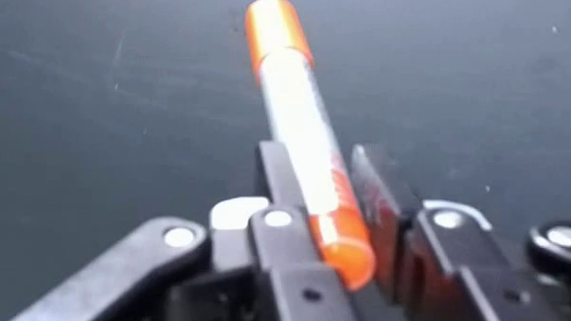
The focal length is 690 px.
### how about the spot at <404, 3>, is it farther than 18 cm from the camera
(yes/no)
Yes.

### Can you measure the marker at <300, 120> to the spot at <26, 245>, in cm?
32 cm.

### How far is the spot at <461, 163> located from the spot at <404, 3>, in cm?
9 cm.

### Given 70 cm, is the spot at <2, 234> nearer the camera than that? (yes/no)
Yes.

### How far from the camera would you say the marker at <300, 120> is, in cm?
18 cm.

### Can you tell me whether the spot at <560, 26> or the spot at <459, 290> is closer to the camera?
The spot at <459, 290>.

